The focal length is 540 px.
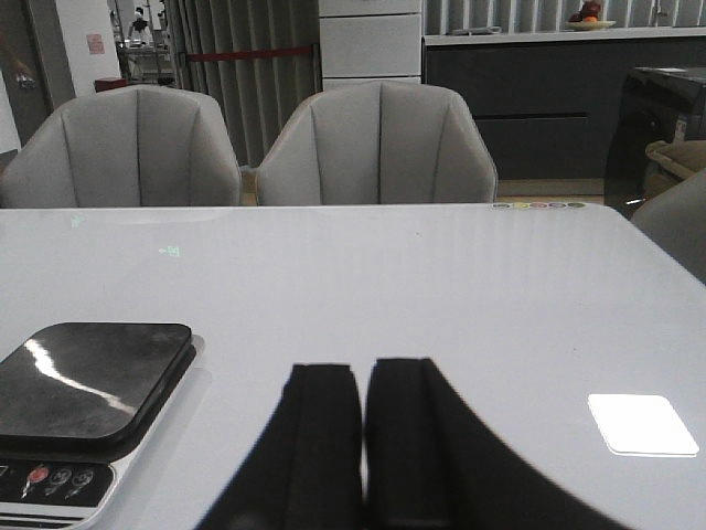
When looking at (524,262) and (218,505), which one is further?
(524,262)

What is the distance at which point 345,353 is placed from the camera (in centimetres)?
49.0

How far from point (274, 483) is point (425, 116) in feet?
3.647

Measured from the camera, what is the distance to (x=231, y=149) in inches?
44.47

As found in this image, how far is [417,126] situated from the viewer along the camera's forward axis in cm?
113.9

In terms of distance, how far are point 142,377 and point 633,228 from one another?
656 millimetres

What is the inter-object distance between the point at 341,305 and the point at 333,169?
641mm

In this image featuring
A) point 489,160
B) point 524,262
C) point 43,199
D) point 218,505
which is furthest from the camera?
point 43,199

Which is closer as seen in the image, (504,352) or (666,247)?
(504,352)

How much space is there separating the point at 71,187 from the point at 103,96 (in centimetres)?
21.1

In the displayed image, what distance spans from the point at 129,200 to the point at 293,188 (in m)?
0.388

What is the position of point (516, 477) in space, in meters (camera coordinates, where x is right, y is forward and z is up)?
(0.023, 0.075, -0.031)

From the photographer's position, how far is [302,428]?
93 mm

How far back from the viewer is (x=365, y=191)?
3.896 ft

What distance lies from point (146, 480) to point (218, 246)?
424 millimetres

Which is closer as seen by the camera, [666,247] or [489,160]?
[666,247]

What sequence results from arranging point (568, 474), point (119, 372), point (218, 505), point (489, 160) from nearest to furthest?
1. point (218, 505)
2. point (568, 474)
3. point (119, 372)
4. point (489, 160)

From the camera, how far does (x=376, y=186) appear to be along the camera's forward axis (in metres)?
1.191

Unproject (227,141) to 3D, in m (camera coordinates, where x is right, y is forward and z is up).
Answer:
(-0.255, 1.139, 0.230)

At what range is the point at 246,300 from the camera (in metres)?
0.594

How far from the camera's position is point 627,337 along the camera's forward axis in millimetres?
501

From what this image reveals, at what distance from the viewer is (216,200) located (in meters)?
1.123

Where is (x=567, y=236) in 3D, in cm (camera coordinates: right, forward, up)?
(29.3, 73.4, 2.1)
